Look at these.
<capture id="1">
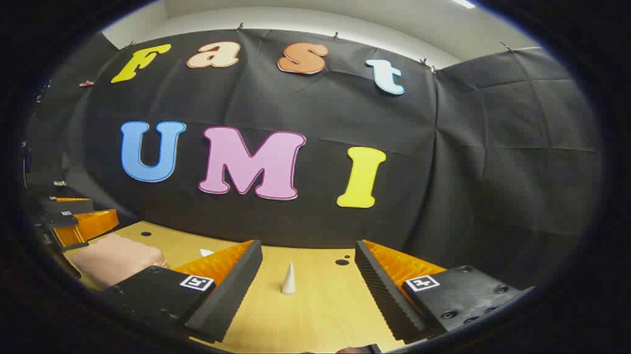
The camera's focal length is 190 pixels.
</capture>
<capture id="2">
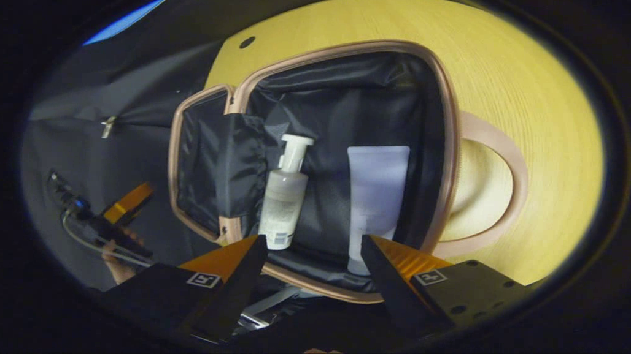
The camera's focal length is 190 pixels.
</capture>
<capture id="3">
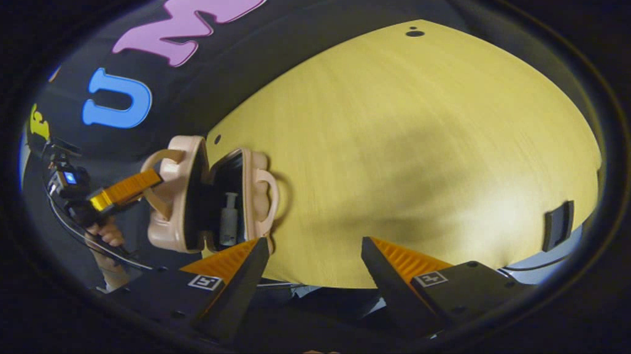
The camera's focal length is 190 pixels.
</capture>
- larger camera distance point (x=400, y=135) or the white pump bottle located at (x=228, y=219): the white pump bottle located at (x=228, y=219)
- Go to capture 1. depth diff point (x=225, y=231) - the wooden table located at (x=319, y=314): 31.3 cm
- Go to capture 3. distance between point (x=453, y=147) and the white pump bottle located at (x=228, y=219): 51.4 cm
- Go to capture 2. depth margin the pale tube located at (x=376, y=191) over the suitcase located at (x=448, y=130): 6.9 cm
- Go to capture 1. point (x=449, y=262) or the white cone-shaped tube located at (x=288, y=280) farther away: point (x=449, y=262)
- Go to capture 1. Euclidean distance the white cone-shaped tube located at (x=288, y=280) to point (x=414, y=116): 87.4 cm
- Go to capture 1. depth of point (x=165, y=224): 60.5 cm
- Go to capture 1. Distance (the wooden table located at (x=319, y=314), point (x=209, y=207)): 58.9 cm
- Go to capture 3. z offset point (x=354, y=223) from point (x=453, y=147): 6.9 cm
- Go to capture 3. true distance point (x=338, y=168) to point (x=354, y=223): 11.0 cm
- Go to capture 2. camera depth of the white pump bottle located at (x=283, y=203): 21.9 cm
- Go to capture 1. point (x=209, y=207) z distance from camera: 63.8 cm
